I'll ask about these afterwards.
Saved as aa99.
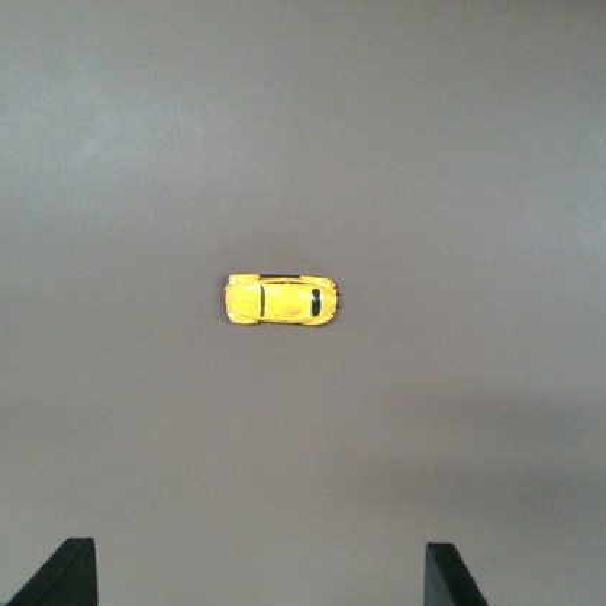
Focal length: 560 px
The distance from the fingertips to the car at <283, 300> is 36.7 cm.
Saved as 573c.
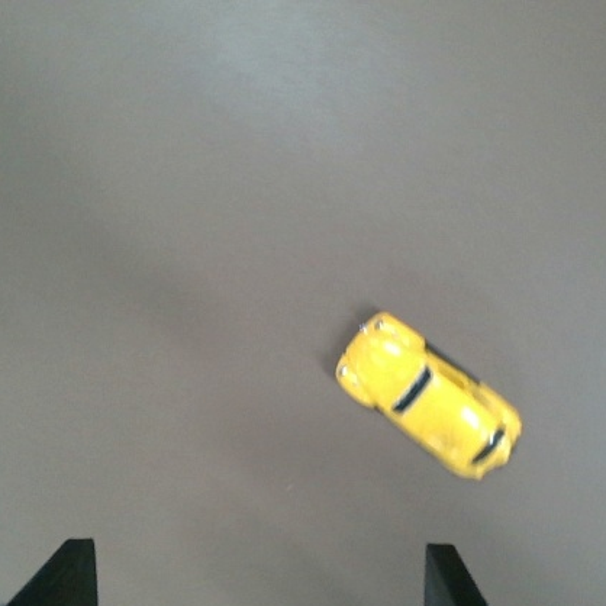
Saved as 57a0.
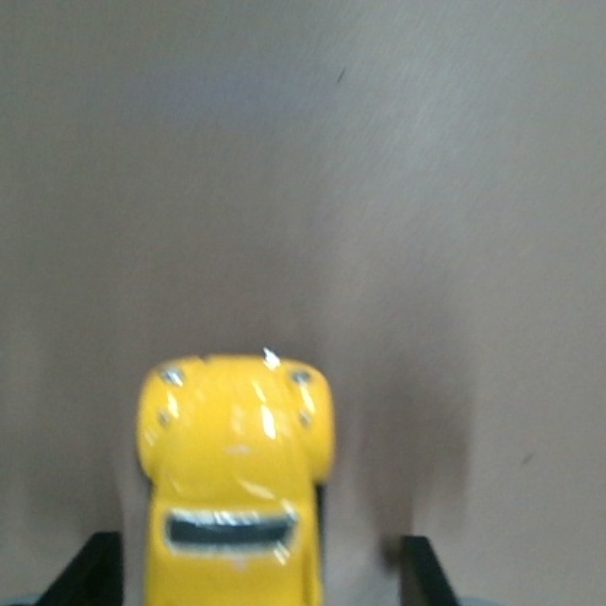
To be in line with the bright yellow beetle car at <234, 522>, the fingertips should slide 0.4 cm to the left.
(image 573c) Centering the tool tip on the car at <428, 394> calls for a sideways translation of 7.5 cm to the right.
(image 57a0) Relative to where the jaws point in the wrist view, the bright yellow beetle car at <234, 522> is 3.0 cm up.
